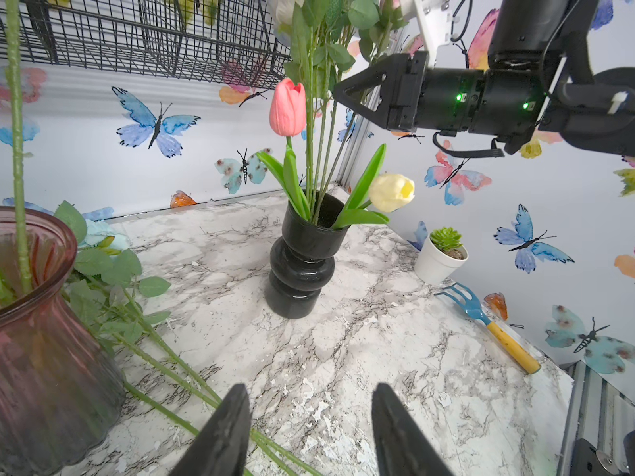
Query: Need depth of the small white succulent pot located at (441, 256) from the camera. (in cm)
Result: approx. 57.9 cm
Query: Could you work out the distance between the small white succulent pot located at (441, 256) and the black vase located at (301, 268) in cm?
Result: approx. 34.4 cm
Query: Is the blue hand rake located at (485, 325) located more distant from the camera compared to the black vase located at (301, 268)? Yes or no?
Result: yes
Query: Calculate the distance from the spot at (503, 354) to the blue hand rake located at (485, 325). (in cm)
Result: approx. 5.4 cm
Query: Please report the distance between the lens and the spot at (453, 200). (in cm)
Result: approx. 70.7 cm
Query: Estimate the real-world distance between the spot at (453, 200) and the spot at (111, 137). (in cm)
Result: approx. 74.7 cm
